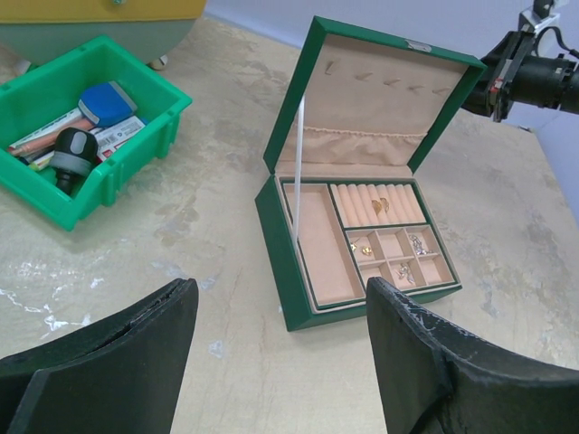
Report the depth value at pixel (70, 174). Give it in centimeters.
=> That's 38.8 centimeters.
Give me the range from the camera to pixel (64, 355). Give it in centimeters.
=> Roughly 7.5 centimeters.
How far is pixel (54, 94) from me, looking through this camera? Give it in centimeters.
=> That's 40.2 centimeters.
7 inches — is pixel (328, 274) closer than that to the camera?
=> no
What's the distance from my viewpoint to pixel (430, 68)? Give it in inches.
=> 17.1 inches, roughly.
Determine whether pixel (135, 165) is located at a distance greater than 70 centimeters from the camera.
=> no
